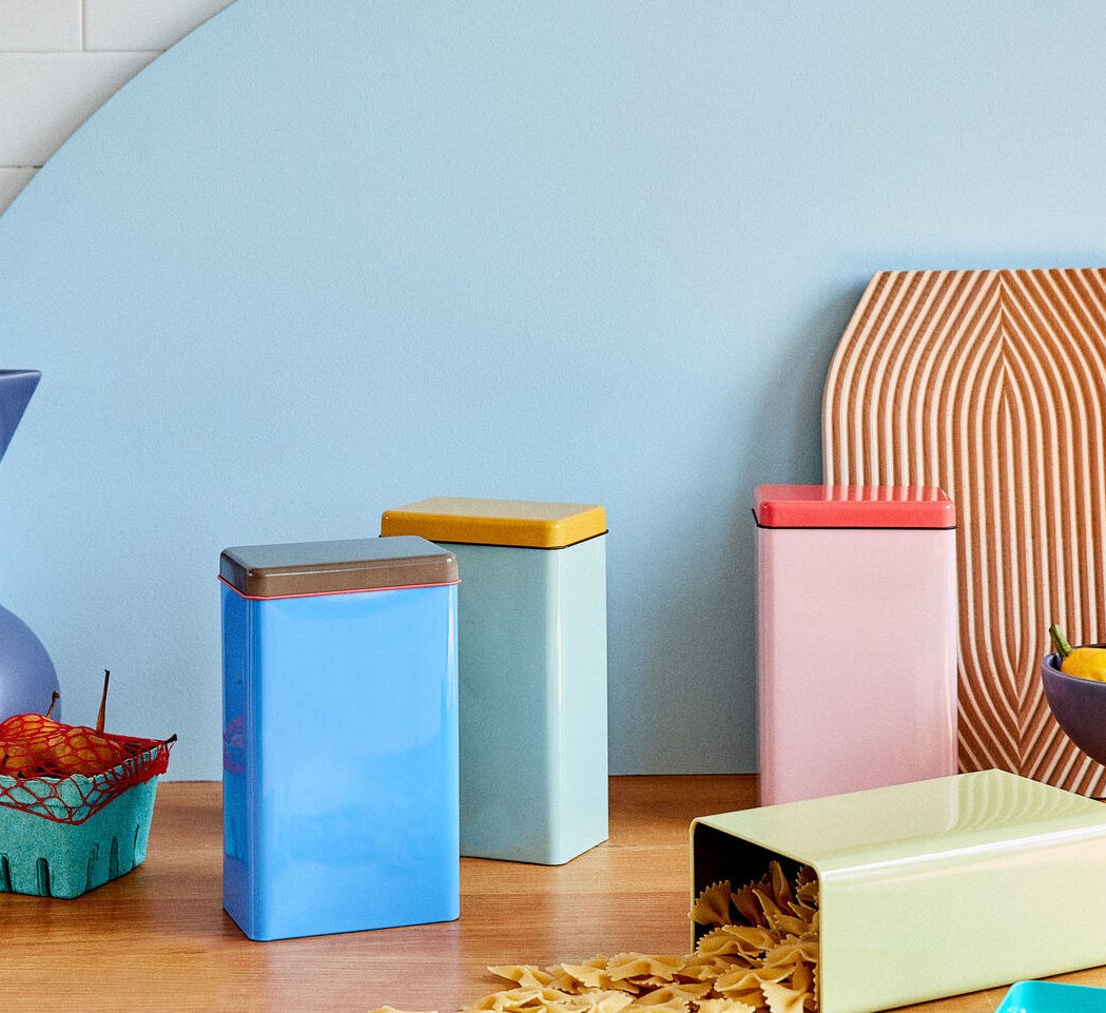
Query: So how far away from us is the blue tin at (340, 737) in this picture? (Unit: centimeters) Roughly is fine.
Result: 111 cm, roughly.
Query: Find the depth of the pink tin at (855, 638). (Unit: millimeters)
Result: 1245 mm, roughly.
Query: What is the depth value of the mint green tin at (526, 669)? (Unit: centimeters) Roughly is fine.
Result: It's 121 cm away.
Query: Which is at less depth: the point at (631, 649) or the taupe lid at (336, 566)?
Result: the taupe lid at (336, 566)
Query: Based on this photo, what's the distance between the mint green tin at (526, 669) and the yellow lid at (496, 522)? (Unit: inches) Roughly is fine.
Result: They're about 3 in apart.
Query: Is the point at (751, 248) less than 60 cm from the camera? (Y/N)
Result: N
